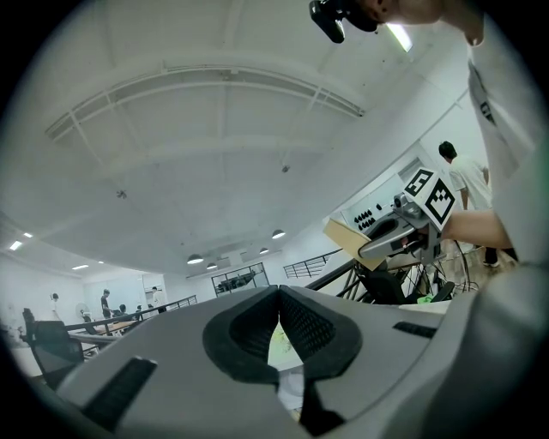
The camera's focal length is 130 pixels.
[request] Estimate how far from the lens the surface at (240, 129) is. No need to be exact.
[reply] About 7 ft
[request] Quick one: depth of the surface at (364, 147)? No need to be exact.
[reply] About 8 ft
[request] How far does the surface at (214, 127) lie from the point of view of this shot? No need to be exact.
[reply] About 6 ft
[request] checking depth order, the surface at (202, 228) or the surface at (206, 125) nearer the camera?
[reply] The surface at (206, 125)
